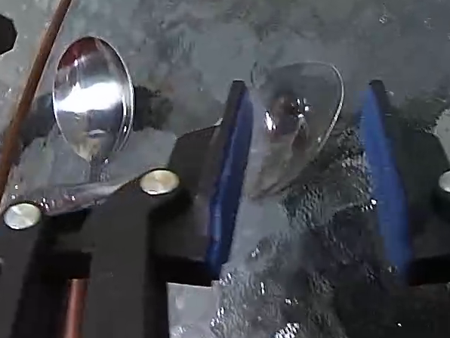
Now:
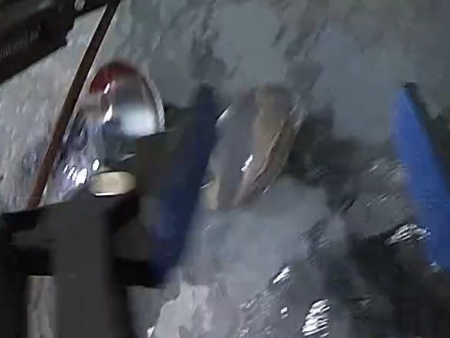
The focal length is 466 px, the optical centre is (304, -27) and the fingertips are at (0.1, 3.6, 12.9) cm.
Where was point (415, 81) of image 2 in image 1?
[380, 78]
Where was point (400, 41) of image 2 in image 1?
[361, 31]
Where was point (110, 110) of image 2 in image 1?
[77, 85]
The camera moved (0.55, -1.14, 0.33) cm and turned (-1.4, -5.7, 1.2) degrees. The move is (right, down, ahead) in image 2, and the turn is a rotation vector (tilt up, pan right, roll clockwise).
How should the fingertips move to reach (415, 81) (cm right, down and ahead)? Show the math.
Same point in image 1: (380, 78)
Lens distortion: small
Without the rotation = (380, 78) rotated by (1.4, 5.7, -1.2) degrees = (430, 66)
Shift in x = 430 − 415 = 15 px
Pixels from centre = 430 − 304 = 126 px
Depth = (focal length × move right − pixels from centre × move ahead) / shift = (466 × 0.55 − 126 × 0.33) / 15 = (256.3 − 41.58) / 15 = 214.72 / 15 = 14.3 cm
Right of the camera = (x − centre x) × depth / focal length = (415 − 304) × 14.3 / 466 = 3.4 cm
Down from the camera = (y − centre y) × depth / focal length = (81 − (-27)) × 14.3 / 466 = 3.3 cm
From the fingertips = (right, down, depth) − fingertips = (3.4, 3.3, 14.3) − (0.1, 3.6, 12.9) = (3.3, -0.3, 1.4) cm
Between the fingers? maybe
